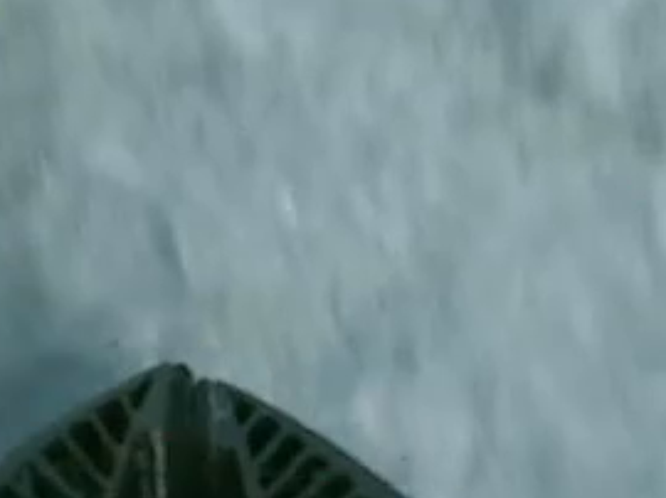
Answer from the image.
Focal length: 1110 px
How much distance separates the camera from point <87, 388> in inches?
about 6 inches

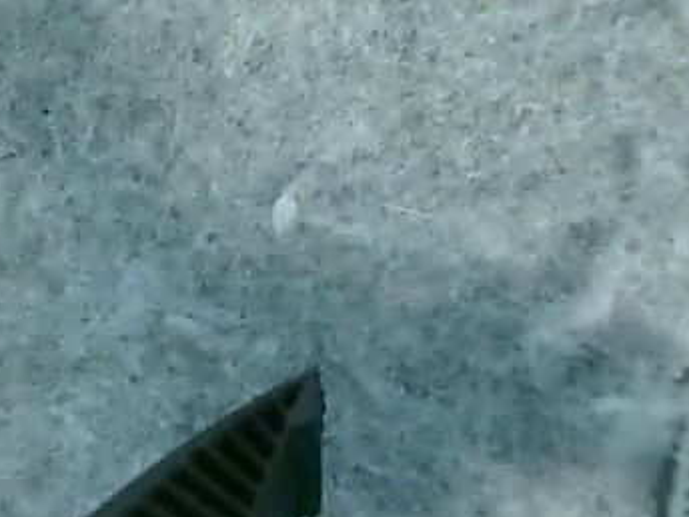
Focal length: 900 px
How much distance separates the camera from point <157, 307> in inches?
about 6 inches

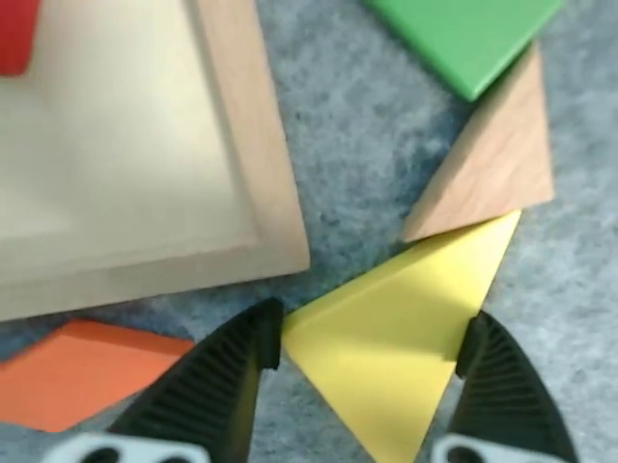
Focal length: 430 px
How much distance separates the camera from point <380, 308> in inches?
about 4 inches

